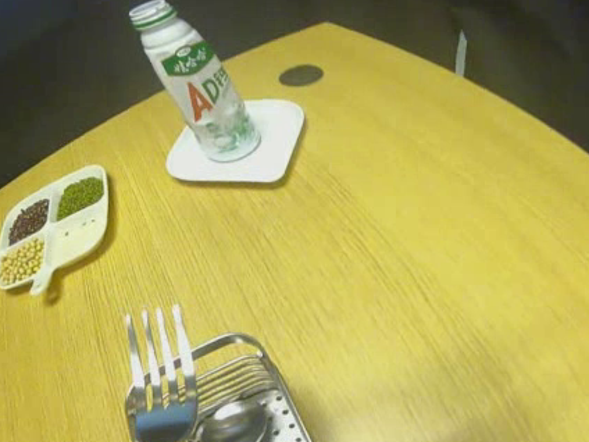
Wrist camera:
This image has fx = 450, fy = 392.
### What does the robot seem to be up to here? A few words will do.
Probably handling cutlery

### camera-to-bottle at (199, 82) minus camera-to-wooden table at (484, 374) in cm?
~13.9 cm

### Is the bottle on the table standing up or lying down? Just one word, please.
Standing

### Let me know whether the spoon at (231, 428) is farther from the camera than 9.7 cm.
yes

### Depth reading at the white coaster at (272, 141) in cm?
~47.1 cm

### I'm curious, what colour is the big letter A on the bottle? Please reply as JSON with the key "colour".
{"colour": "red"}

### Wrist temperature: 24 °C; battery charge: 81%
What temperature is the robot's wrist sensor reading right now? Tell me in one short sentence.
The wrist temperature is 24 °C.

